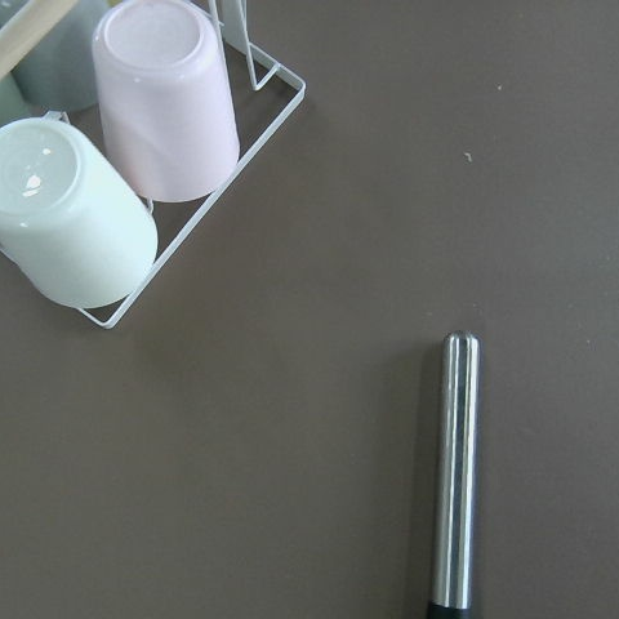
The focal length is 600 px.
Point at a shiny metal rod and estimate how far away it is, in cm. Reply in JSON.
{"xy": [461, 351], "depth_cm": 40.9}
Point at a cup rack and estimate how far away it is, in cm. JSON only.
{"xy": [231, 22], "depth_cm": 45.0}
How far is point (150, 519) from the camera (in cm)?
38.4
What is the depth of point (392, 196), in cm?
43.2
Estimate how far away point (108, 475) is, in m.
0.388
